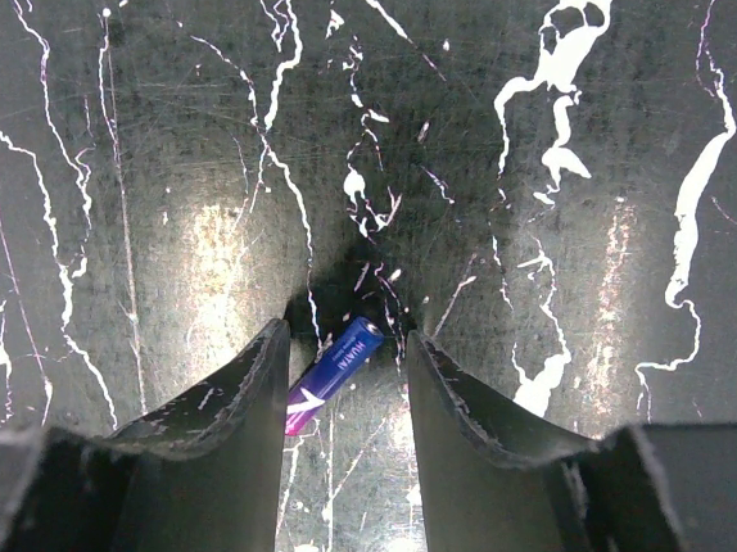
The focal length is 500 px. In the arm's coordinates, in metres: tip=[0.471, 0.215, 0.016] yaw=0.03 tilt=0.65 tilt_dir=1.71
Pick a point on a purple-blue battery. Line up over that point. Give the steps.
Purple-blue battery: pixel (346, 356)
Going straight down, the gripper lands at: (354, 346)
Error right in the picture ≈ -0.002 m
Error up in the picture ≈ -0.003 m
Picture right, in the arm's axes = (cos(yaw), sin(yaw)) = (cos(0.03), sin(0.03)) = (1.000, 0.030)
Picture up, in the arm's axes = (-sin(yaw), cos(yaw)) = (-0.030, 1.000)
Move = error right * picture right + error up * picture up = -0.002 * (1.000, 0.030) + (-0.003) * (-0.030, 1.000) = (-0.002, -0.003) m
Goal = tip + move = (0.471, 0.215) + (-0.002, -0.003) = (0.469, 0.212) m
Distance to move = sqrt((-0.002)^2 + (-0.003)^2) = 0.004 m
Lined up already (within 0.02 m)? 0.004 < 0.02, so yes
